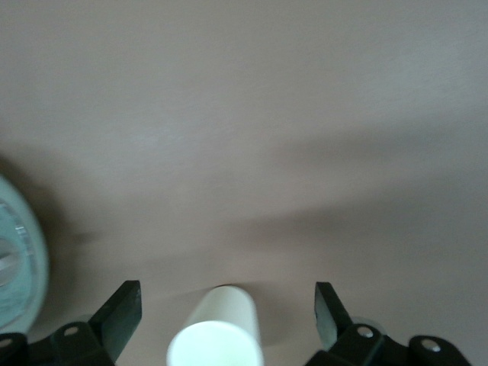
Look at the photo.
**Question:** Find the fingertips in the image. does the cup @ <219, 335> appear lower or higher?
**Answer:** lower

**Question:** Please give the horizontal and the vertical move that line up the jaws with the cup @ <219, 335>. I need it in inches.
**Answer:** 0.5 inches to the left, 2.6 inches down

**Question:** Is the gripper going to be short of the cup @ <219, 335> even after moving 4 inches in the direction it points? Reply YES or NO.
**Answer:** NO

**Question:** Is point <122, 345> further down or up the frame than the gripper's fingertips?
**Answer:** down

